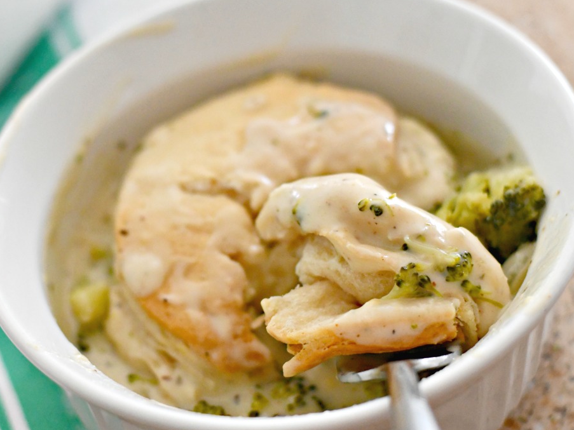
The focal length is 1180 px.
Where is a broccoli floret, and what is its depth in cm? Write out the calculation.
Position in the image: (497, 208)
Opposite edges: (437, 209), (545, 206)
Span in the image = √((545 − 437)² + (209 − 206)²) = 108 px
Physical span ≈ 2.2 cm
Distance from the camera = focal length × physical span / span in the image = 1180 × 2.2 / 108 = 24.0 cm
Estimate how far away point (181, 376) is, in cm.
24.3
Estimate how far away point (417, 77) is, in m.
0.277
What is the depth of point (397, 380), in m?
0.206
